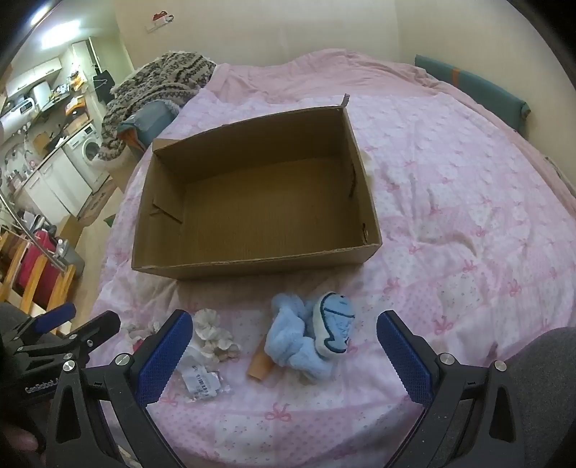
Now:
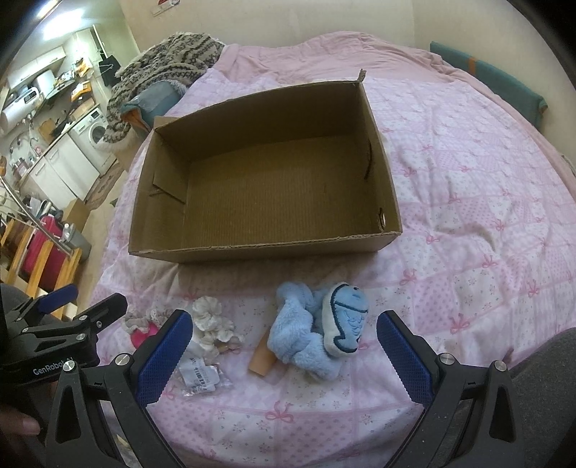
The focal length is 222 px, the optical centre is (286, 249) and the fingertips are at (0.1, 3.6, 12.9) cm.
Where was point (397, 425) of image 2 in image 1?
[389, 420]
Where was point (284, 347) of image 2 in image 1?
[279, 351]
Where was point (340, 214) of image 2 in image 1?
[326, 230]
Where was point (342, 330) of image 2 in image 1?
[332, 333]
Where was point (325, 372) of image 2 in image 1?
[318, 371]
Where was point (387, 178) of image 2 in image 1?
[368, 196]
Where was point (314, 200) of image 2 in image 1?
[303, 218]
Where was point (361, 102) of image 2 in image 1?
[345, 127]
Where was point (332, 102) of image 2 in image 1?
[317, 127]
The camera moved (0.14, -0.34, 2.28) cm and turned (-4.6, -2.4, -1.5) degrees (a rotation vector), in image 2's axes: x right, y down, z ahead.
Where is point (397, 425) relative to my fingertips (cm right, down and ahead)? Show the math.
In image 1: (389, 420)
Lens distortion: too large to triangulate
Estimated depth: about 12.4 cm
Right of the camera: about 9.3 cm
Down from the camera: about 14.7 cm
Offset = (right, down, depth) - fingertips = (9.3, 14.7, 12.4) - (0.1, 3.6, 12.9) = (9.2, 11.1, -0.5) cm
Between the fingers? no
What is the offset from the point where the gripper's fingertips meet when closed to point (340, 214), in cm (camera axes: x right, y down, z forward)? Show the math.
In image 1: (326, 230)
Lens distortion: small
Corrected for the turn = (326, 230) rotated by (4.6, 2.4, 1.5) degrees = (337, 213)
Shift in x = 337 - 340 = -3 px, too small to triangulate
Estimated depth: about 26.7 cm
Right of the camera: about 6.6 cm
Down from the camera: about -4.4 cm
Offset = (right, down, depth) - fingertips = (6.6, -4.4, 26.7) - (0.1, 3.6, 12.9) = (6.5, -8.0, 13.8) cm
Between the fingers? no
